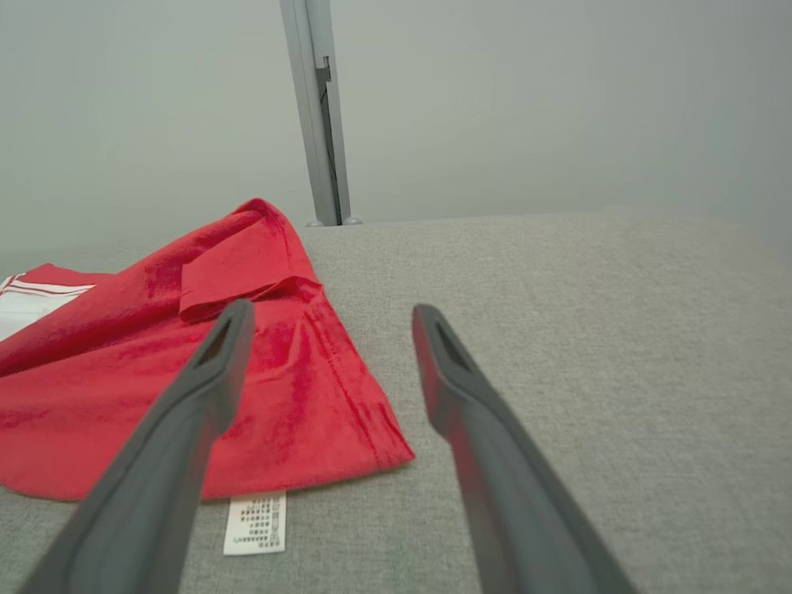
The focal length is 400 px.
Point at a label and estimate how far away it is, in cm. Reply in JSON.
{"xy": [257, 510], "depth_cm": 17.2}
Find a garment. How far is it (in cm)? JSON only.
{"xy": [22, 411], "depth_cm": 21.8}
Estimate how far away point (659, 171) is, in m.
0.602
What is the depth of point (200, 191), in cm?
71.7
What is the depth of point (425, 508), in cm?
16.5
